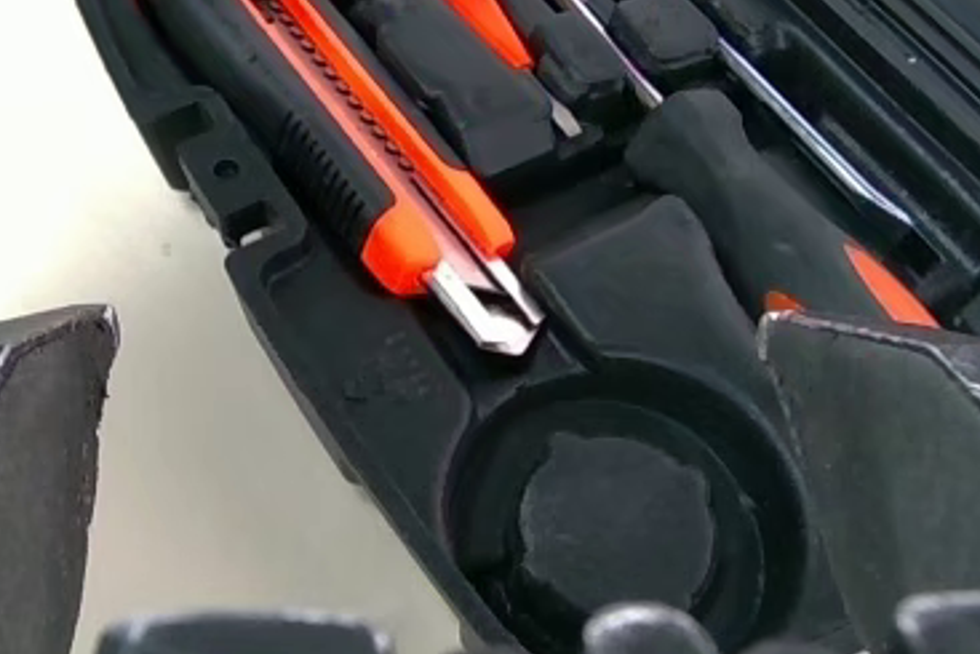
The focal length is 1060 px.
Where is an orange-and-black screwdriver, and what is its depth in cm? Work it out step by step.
Location: (786, 254)
Edge pixels: (729, 280), (810, 203)
Apparent size = sqrt((810 - 729)^2 + (280 - 203)^2) = 112 px
True size ≈ 2.2 cm
Distance from the camera = focal length * true size / apparent size = 1060 * 2.2 / 112 = 20.8 cm
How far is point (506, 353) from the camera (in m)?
0.186
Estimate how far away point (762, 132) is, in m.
0.221
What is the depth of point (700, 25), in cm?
22.7
